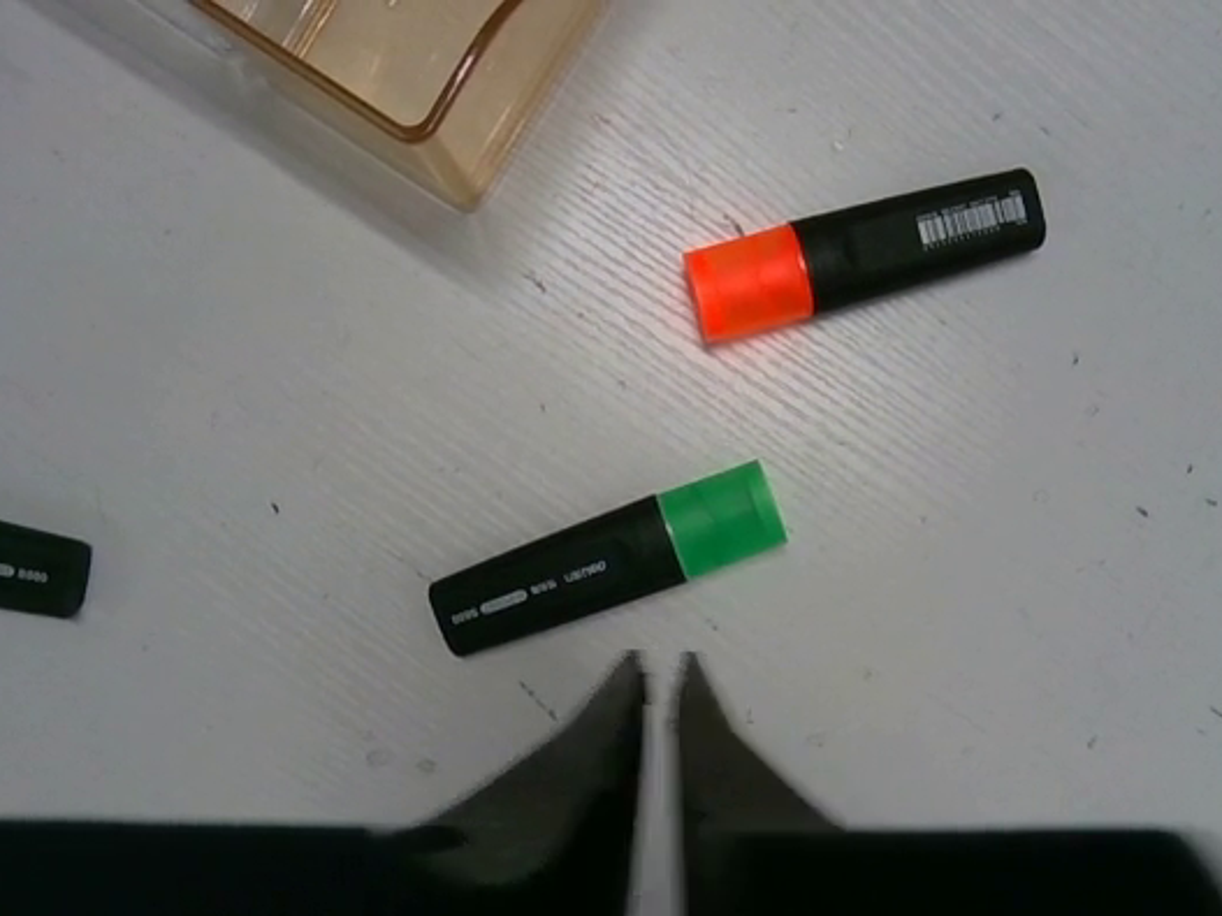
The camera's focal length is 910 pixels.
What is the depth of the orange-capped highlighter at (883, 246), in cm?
26.6
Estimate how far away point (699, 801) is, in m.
0.087
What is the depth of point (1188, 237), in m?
0.275
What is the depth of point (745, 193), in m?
0.269
